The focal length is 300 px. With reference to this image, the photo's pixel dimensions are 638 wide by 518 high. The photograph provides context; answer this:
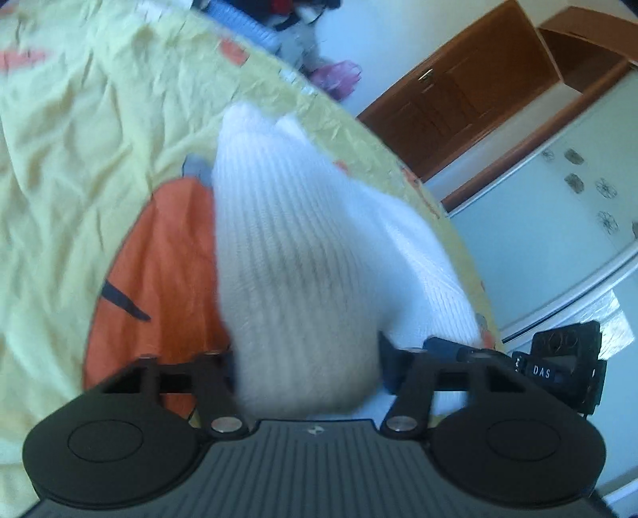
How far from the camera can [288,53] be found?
1371 mm

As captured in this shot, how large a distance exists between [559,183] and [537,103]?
1.627 m

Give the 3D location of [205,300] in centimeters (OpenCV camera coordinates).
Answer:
(-5.7, 1.8, 14.9)

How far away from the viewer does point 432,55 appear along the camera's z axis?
1727 mm

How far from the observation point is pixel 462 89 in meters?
1.897

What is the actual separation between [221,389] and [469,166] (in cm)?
274.1

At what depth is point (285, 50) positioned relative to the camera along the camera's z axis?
1.353 meters

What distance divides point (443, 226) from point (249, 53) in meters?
0.574

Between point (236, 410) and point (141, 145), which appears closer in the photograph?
point (236, 410)

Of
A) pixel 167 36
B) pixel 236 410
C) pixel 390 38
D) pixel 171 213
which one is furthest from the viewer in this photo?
pixel 390 38

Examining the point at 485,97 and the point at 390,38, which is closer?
the point at 390,38

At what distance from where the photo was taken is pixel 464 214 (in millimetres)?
1409

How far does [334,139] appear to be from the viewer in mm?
455

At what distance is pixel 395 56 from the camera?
1782 mm

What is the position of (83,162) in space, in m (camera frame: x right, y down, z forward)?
(-0.138, -0.062, 0.131)

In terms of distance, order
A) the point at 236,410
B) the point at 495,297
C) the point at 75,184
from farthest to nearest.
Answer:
1. the point at 495,297
2. the point at 75,184
3. the point at 236,410

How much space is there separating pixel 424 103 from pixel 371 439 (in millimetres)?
2553

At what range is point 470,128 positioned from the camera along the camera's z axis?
2142mm

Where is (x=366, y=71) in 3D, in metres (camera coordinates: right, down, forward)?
(0.400, -1.471, 1.892)

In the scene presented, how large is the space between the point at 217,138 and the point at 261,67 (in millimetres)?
283

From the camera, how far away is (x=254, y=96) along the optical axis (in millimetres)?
340

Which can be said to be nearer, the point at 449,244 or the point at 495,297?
the point at 449,244

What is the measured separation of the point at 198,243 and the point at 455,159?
2782mm
